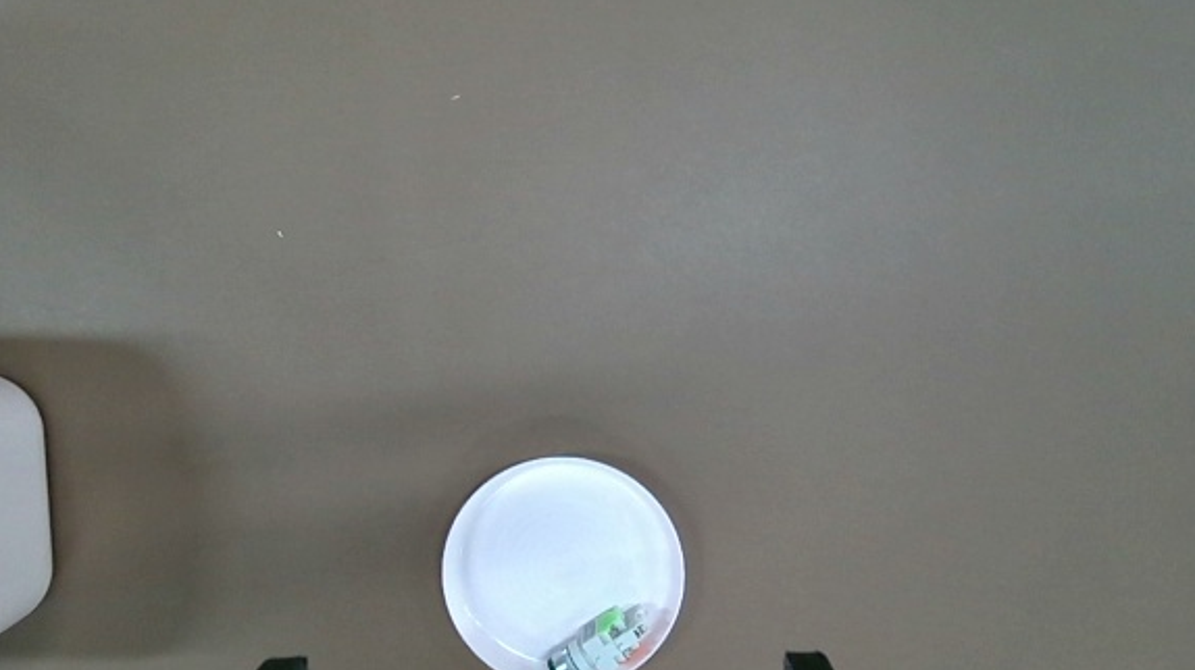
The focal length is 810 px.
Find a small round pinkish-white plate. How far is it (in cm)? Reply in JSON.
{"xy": [534, 562], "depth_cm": 62.7}
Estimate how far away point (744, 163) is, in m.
0.597
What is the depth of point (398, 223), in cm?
60.5
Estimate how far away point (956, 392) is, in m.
0.611
